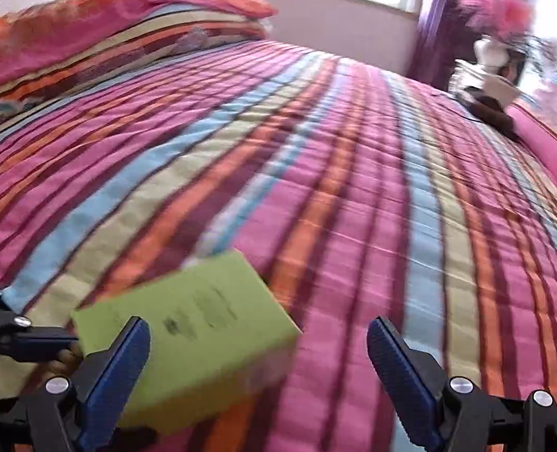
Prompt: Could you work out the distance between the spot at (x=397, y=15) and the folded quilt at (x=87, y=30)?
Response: about 2.243 metres

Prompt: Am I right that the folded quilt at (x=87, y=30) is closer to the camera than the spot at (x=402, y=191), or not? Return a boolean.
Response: false

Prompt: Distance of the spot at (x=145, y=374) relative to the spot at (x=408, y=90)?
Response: about 0.982 metres

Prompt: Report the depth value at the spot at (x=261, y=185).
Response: about 0.302 metres

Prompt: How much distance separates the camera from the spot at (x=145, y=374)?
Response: about 0.108 metres

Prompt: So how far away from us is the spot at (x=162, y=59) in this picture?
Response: about 0.659 metres

